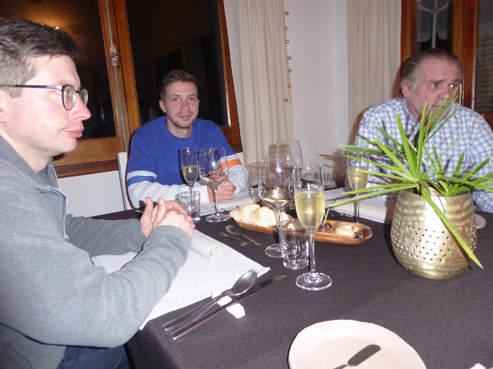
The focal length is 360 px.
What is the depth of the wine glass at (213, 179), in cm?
108.2
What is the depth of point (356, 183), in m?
0.858
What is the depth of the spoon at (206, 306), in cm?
58.4
